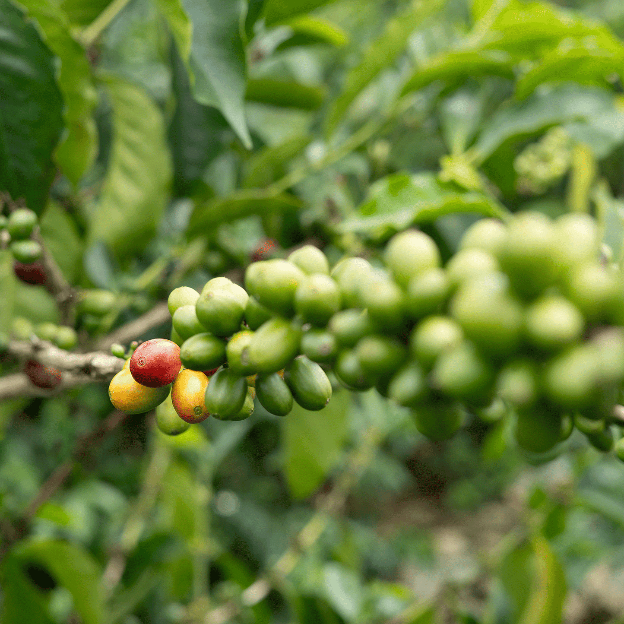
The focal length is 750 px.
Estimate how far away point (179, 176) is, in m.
0.390
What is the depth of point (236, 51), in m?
0.291
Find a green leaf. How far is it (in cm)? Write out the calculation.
Position in the image: (132, 172)
Endpoints: (125, 253), (138, 87)
Apparent size = sqrt((138 - 125)**2 + (253 - 87)**2) = 167 px
Real size ~ 8.9 cm
Distance from the camera = focal length * real size / apparent size = 750 * 8.9 / 167 = 40.0 cm
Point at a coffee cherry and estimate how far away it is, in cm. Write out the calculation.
Position in the image: (134, 394)
Endpoints: (109, 388), (163, 400)
Apparent size = sqrt((163 - 109)**2 + (400 - 388)**2) = 55 px
Real size ~ 1.3 cm
Distance from the camera = focal length * real size / apparent size = 750 * 1.3 / 55 = 17.7 cm
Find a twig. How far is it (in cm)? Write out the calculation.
Position in the image: (56, 282)
Endpoints: (36, 227), (72, 326)
Apparent size = sqrt((72 - 36)**2 + (326 - 227)**2) = 105 px
Real size ~ 4.3 cm
Distance from the camera = focal length * real size / apparent size = 750 * 4.3 / 105 = 30.7 cm
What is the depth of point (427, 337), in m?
0.145
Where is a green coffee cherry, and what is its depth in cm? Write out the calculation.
Position in the image: (530, 253)
Endpoints: (530, 212), (530, 297)
Apparent size = 297 - 212 = 85 px
Real size ~ 1.5 cm
Distance from the camera = focal length * real size / apparent size = 750 * 1.5 / 85 = 13.2 cm
